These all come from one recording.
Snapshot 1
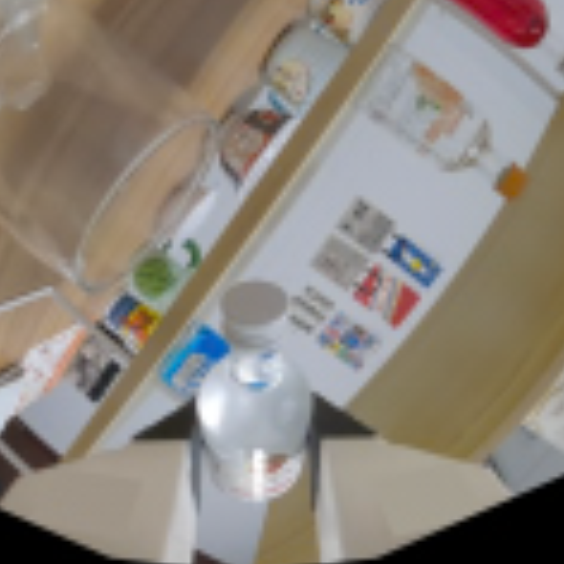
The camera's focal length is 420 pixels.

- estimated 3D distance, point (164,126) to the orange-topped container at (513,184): 17.5 cm
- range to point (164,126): 8.6 cm
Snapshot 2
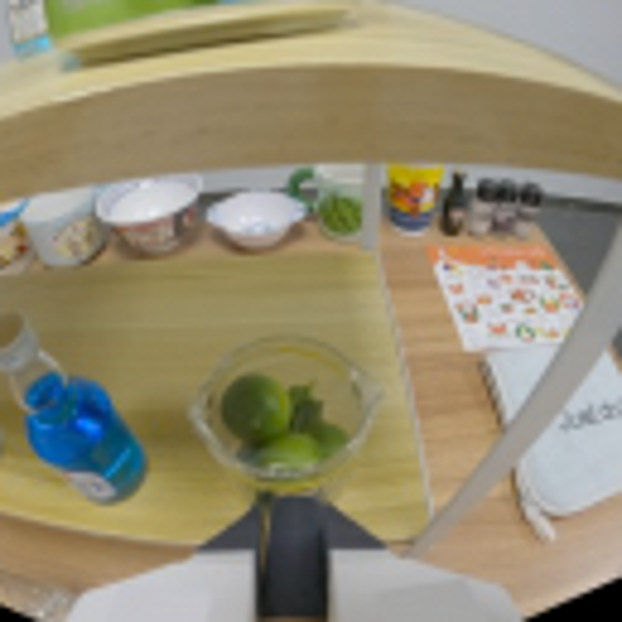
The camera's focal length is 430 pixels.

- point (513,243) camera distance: 57.1 cm
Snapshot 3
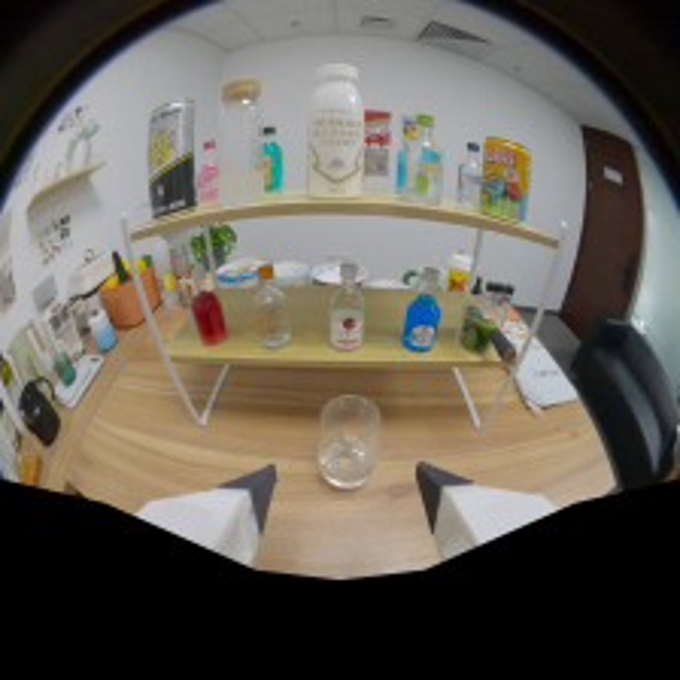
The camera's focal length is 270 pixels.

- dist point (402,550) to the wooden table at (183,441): 37.0 cm
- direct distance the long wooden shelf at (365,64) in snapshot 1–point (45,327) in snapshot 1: 49.4 cm
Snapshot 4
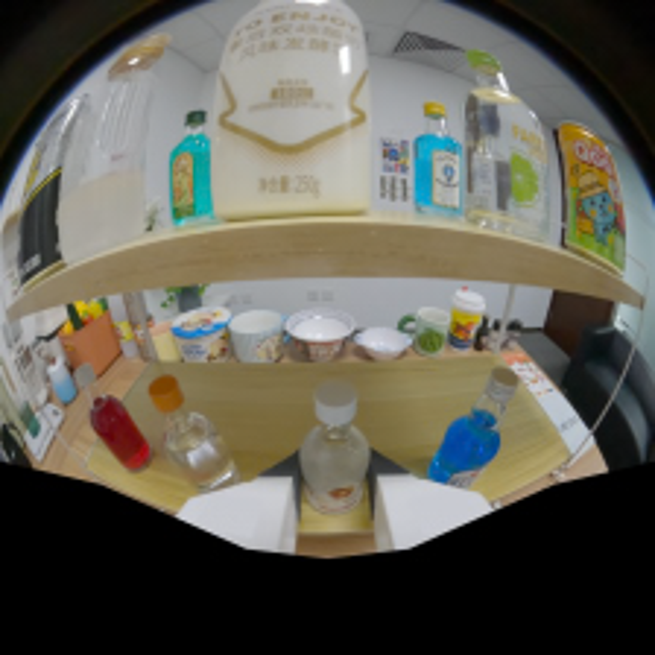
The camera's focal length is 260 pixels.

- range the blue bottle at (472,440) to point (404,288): 194.3 cm
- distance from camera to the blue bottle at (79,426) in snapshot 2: 13.2 cm
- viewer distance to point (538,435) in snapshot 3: 36.6 cm
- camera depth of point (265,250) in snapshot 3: 201.9 cm
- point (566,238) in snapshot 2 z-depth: 186.0 cm
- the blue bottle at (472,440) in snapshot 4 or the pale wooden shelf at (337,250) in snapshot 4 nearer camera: The pale wooden shelf
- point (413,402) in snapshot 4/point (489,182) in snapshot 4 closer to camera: Point (489,182) in snapshot 4
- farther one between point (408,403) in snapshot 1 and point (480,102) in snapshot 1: Point (480,102) in snapshot 1
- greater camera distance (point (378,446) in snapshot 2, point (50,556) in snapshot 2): Point (50,556) in snapshot 2
